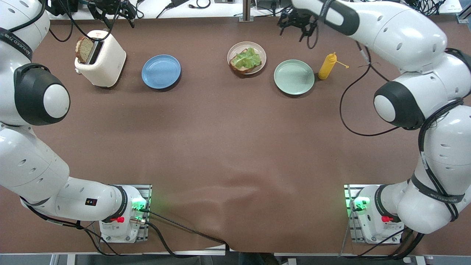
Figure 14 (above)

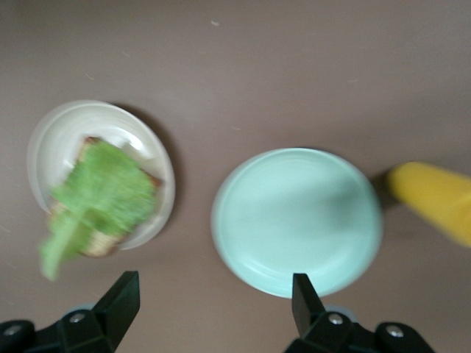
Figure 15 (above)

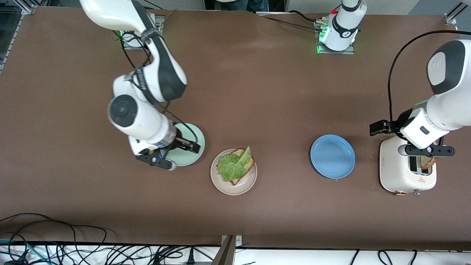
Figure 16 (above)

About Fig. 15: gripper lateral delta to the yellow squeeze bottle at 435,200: right 7 in
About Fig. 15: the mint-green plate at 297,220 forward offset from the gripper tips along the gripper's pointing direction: 8 in
